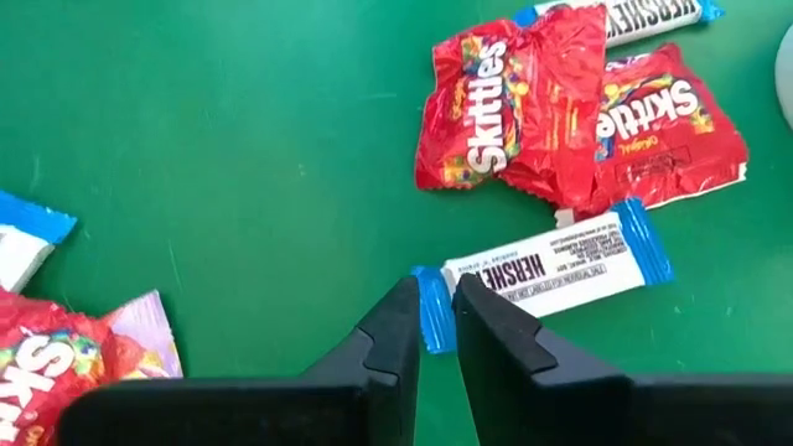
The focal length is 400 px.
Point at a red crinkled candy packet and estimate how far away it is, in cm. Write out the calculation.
Position in the image: (513, 103)
Edges: (436, 89), (598, 107)
Apparent size = √((598 − 436)² + (107 − 89)²) = 163 px
True size ≈ 6.7 cm
Distance from the camera = focal length × true size / apparent size = 400 × 6.7 / 163 = 16.4 cm
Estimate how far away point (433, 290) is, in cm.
15.0
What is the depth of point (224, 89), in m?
0.177
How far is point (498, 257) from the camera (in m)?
0.151
